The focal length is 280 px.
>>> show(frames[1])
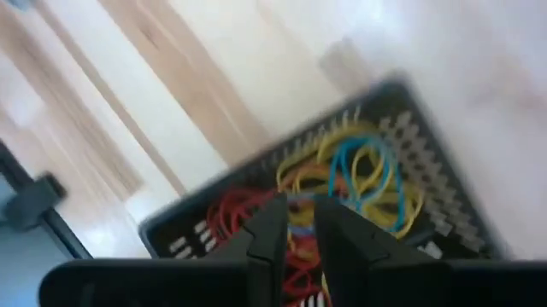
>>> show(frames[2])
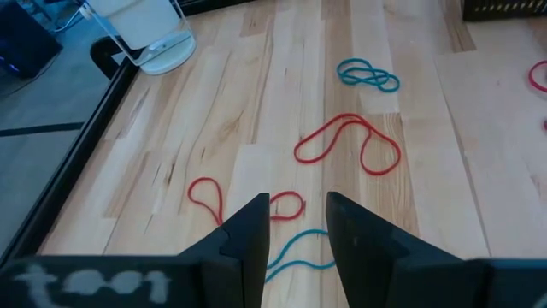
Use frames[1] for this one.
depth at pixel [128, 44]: 0.198 m.
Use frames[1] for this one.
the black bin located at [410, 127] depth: 0.131 m.
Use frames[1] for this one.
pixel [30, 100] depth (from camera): 0.218 m.
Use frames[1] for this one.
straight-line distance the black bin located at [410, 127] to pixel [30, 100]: 0.274 m.
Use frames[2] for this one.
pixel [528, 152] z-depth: 0.229 m.
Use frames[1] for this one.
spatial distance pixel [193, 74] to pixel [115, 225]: 0.134 m.
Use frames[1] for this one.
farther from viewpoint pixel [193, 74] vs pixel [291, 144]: Pixel [193, 74].
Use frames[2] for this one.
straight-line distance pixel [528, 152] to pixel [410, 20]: 0.219 m.
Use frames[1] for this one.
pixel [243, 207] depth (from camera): 0.187 m.
